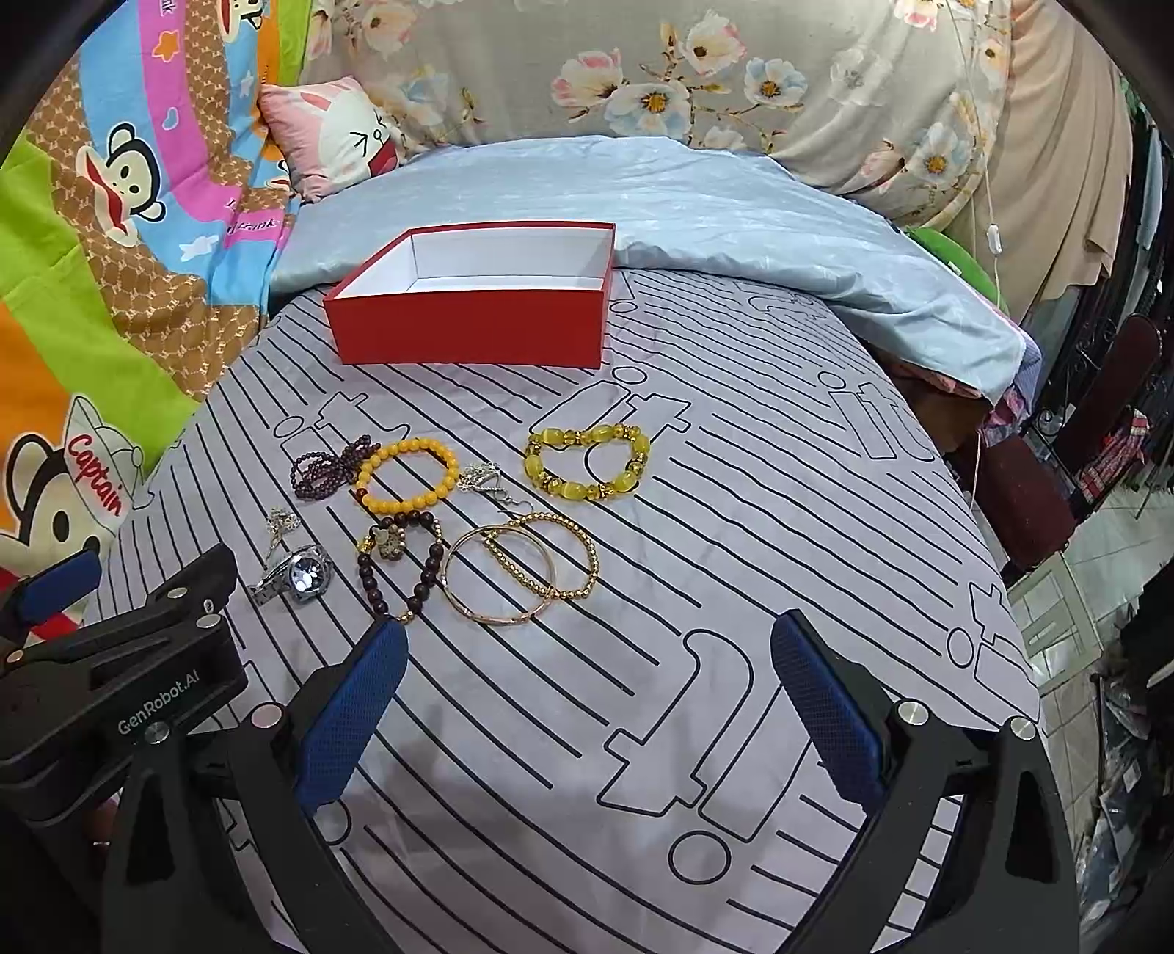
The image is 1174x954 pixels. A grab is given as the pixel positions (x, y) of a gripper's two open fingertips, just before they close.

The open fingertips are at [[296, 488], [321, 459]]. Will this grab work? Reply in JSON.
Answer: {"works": false, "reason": "finger_hits_object"}

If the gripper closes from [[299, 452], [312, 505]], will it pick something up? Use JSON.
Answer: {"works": true}

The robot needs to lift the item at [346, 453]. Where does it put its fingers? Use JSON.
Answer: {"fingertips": [[345, 437], [370, 484]]}

